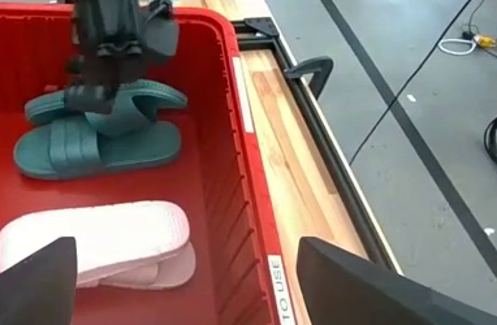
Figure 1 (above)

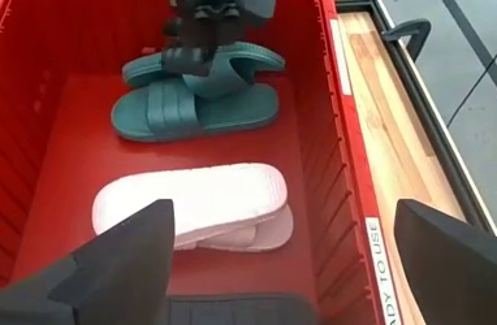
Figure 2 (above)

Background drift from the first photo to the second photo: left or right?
Right.
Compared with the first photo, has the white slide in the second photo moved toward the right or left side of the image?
Right.
